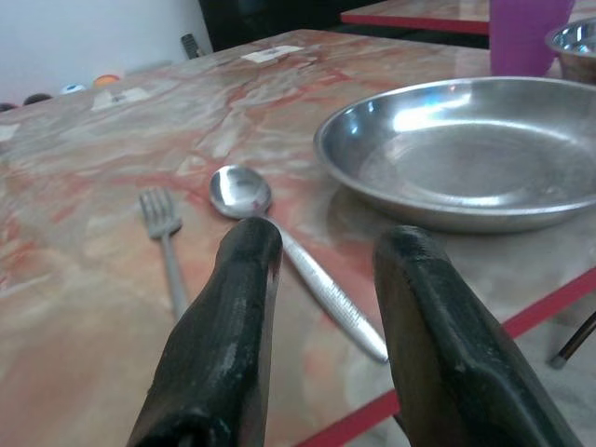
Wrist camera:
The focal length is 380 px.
**Question:** please estimate depth for the spot at (x=534, y=182)
No need to be exact.
**Answer:** 227 millimetres

**Question:** please estimate depth for the spot at (x=569, y=98)
No need to be exact.
**Answer:** 257 millimetres

**Question:** please estimate depth for the spot at (x=499, y=156)
No need to be exact.
**Answer:** 255 millimetres

